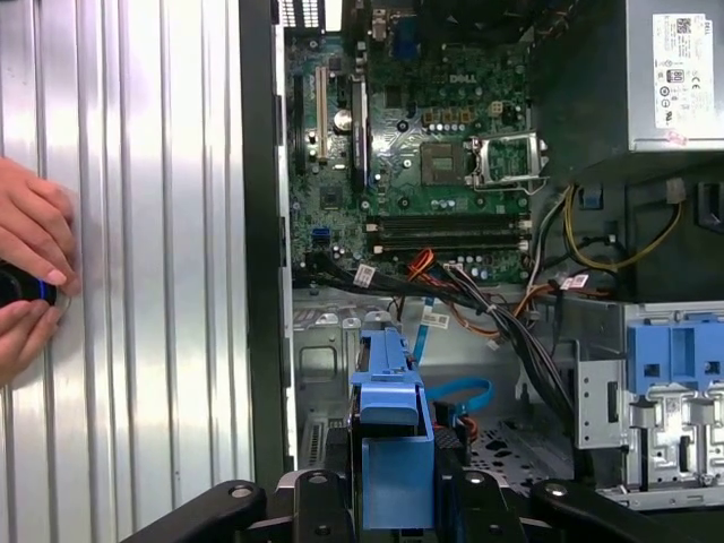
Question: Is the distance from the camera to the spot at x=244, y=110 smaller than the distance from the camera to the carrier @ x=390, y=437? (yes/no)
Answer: no

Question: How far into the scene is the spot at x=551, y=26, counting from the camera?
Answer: 39.7 cm

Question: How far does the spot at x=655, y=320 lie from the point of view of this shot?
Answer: 30.1 cm

